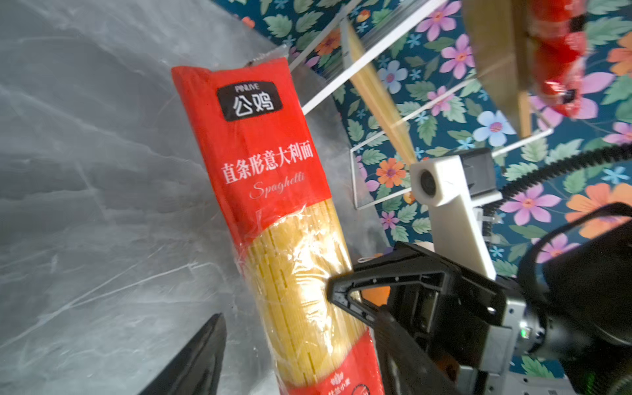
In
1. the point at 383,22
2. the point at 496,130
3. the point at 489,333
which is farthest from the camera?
the point at 383,22

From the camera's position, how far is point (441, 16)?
1.920 ft

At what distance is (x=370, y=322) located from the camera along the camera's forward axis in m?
0.164

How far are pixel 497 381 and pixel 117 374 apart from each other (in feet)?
0.791

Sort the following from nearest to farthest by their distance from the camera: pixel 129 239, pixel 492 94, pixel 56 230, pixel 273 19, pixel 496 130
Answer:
pixel 56 230 → pixel 129 239 → pixel 492 94 → pixel 273 19 → pixel 496 130

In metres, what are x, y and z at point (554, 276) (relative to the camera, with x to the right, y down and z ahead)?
(0.180, 0.051, 0.157)

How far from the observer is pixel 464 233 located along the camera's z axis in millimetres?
158

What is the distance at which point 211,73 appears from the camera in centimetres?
15.2

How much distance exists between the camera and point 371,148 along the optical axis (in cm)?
73.2

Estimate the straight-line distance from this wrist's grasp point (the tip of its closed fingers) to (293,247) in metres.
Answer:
0.063

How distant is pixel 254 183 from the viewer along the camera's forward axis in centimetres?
14.9

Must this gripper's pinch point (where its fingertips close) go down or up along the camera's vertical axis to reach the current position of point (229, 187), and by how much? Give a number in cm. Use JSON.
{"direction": "up", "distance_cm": 5.9}

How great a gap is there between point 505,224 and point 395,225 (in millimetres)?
271

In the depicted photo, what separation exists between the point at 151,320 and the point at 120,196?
0.098 metres

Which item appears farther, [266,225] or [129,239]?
[129,239]

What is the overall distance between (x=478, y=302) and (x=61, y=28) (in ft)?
1.268

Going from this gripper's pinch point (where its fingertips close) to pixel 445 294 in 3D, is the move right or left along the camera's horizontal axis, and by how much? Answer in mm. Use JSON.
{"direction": "right", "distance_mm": 96}

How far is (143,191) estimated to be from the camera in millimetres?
200

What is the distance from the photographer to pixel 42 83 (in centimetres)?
17.0

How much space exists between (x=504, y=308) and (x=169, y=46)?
1.318 ft

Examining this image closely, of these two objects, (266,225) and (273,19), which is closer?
(266,225)

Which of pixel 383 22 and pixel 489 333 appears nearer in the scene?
pixel 489 333

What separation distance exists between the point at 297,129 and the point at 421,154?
0.612m

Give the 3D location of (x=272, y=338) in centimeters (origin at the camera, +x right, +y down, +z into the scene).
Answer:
(-2.2, 9.3, 15.7)

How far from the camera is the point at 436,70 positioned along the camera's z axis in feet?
1.985

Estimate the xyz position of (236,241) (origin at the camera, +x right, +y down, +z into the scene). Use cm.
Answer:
(-4.7, 2.7, 15.6)

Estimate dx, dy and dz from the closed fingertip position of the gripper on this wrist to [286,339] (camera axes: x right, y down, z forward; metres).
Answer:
(-0.011, 0.040, 0.059)
